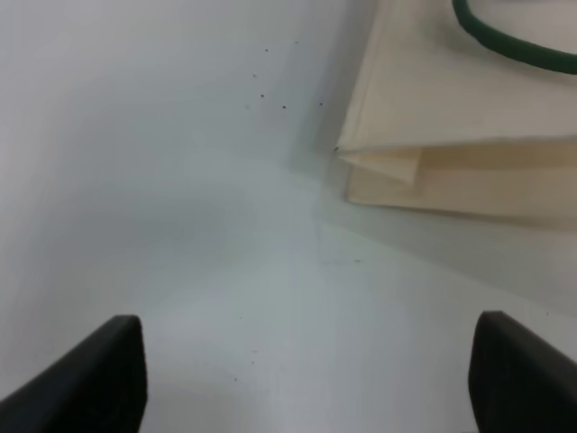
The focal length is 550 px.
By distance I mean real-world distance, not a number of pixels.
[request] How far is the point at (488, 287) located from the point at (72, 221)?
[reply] 318 millimeters
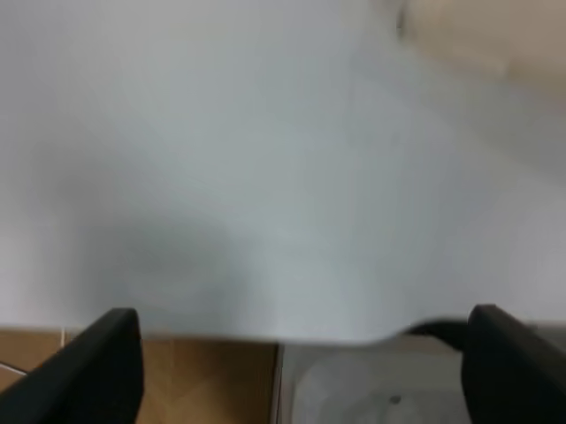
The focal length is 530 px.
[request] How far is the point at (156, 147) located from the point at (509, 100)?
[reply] 208 millimeters
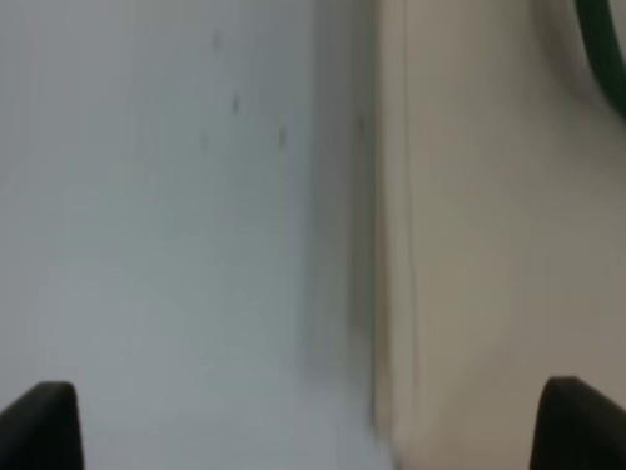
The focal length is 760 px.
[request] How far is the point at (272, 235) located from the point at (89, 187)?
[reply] 82 millimeters
